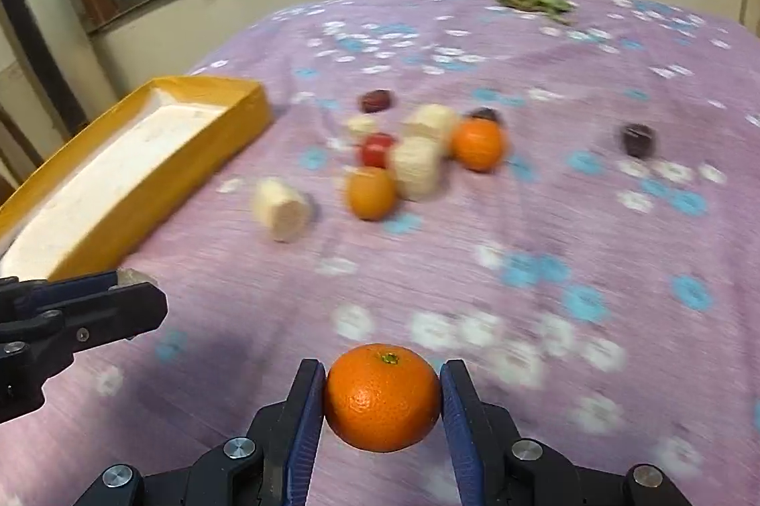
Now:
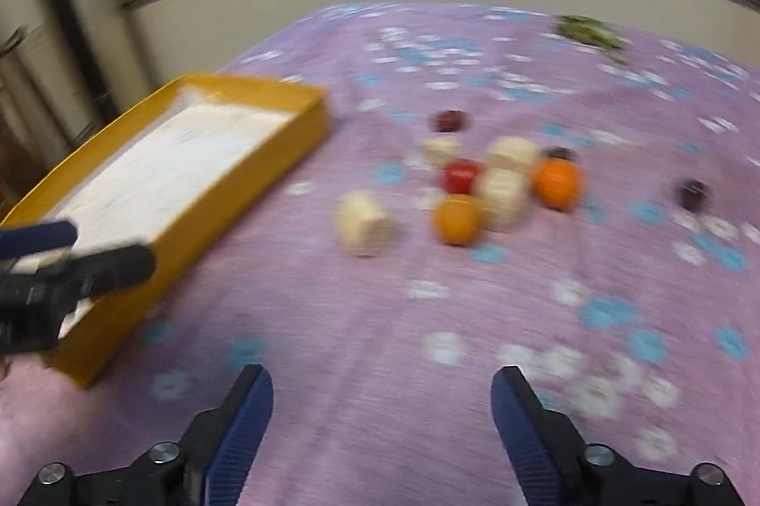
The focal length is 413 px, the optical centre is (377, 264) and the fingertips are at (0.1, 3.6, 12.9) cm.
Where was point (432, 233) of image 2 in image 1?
[346, 210]
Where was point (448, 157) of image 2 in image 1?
[367, 134]
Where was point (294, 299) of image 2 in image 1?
[211, 289]
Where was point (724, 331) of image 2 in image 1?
[682, 280]
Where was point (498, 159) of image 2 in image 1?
[412, 128]
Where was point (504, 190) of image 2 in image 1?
[412, 157]
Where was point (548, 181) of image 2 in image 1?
[466, 143]
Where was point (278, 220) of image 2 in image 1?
[203, 215]
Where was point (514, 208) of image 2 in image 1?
[425, 174]
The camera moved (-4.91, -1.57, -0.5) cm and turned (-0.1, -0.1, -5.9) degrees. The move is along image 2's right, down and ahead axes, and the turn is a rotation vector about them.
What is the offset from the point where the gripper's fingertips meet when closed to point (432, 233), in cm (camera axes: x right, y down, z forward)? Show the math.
Match in image 1: (346, 210)
Lens distortion: small
Without the rotation = (346, 210) rotated by (0.1, 0.1, 5.9) degrees = (352, 206)
Disparity in x = 352 − 432 = -80 px
Pixels from centre = 352 − 377 = -25 px
Depth = (focal length × move right − pixels from centre × move ahead) / disparity = (413 × (-4.91) − (-25) × (-0.5)) / (-80) = (-2027.83 − 12.5) / (-80) = -2040.33 / (-80) = 25.5 cm
Right of the camera = (x − centre x) × depth / focal length = (432 − 377) × 25.5 / 413 = 3.4 cm
Down from the camera = (y − centre y) × depth / focal length = (233 − 264) × 25.5 / 413 = -1.9 cm
Offset = (right, down, depth) − fingertips = (3.4, -1.9, 25.5) − (0.1, 3.6, 12.9) = (3.3, -5.5, 12.6) cm
Would the fingertips close on that exact spot? no
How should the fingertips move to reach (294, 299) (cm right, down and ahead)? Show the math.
Match in image 1: (211, 289)
Lens distortion: too large to triangulate
Depth by eye ≈ 23.9 cm
Right of the camera = (x − centre x) × depth / focal length = (294 − 377) × 23.9 / 413 = -4.8 cm
Down from the camera = (y − centre y) × depth / focal length = (299 − 264) × 23.9 / 413 = 2.0 cm
Offset = (right, down, depth) − fingertips = (-4.8, 2.0, 23.9) − (0.1, 3.6, 12.9) = (-4.9, -1.6, 11.0) cm
Would the fingertips close on that exact spot? no
